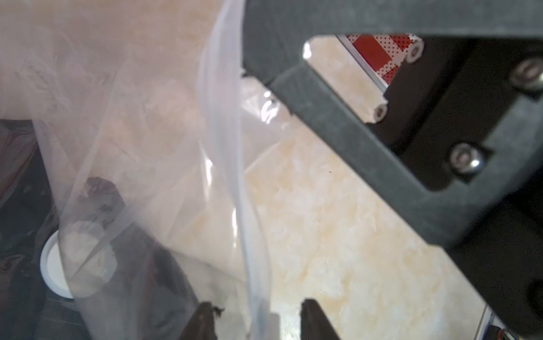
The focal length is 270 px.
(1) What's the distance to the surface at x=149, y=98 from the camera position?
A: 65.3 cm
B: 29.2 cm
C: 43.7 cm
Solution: B
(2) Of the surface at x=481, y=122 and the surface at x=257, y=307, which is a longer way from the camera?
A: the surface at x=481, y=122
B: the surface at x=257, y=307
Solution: B
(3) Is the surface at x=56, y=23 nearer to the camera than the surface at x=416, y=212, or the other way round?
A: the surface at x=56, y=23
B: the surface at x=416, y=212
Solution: B
